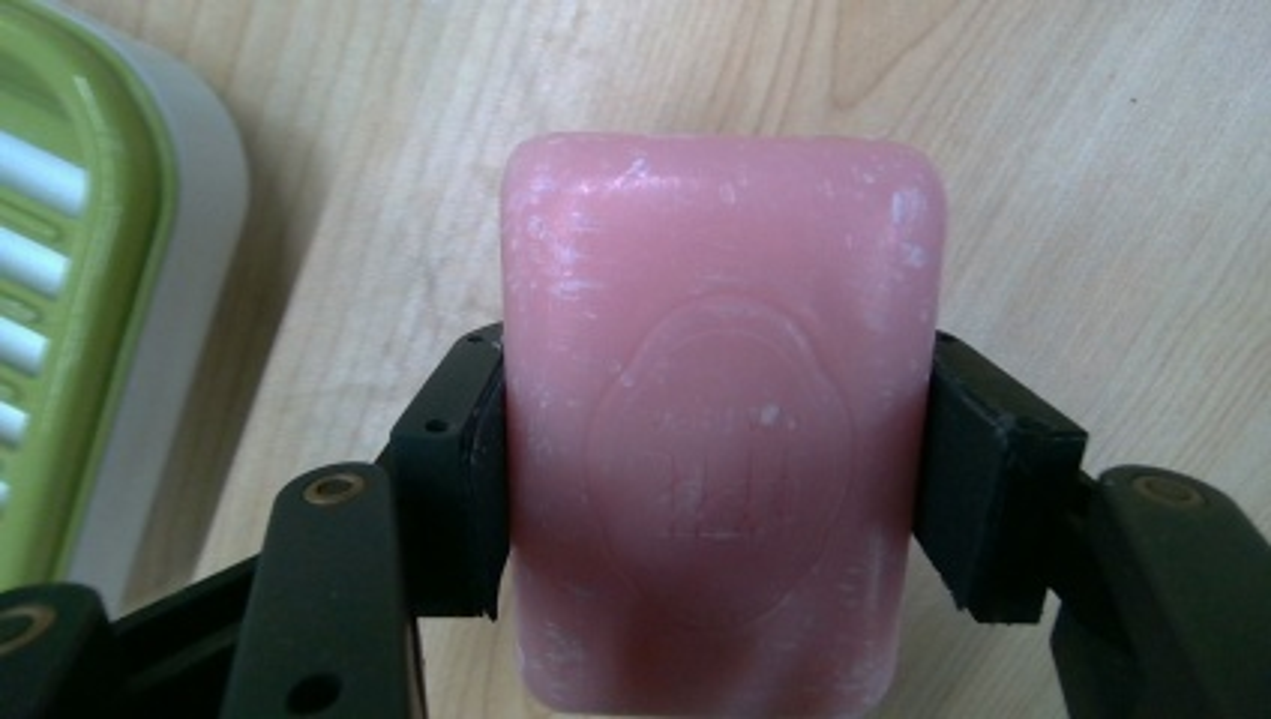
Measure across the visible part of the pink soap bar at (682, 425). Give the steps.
True size ≈ 5.0 cm
Opposite edges: (510, 423), (918, 428)
Apparent size = √((918 − 510)² + (428 − 423)²) = 408 px
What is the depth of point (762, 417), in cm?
7.4
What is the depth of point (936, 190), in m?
0.071
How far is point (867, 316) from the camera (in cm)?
7.3
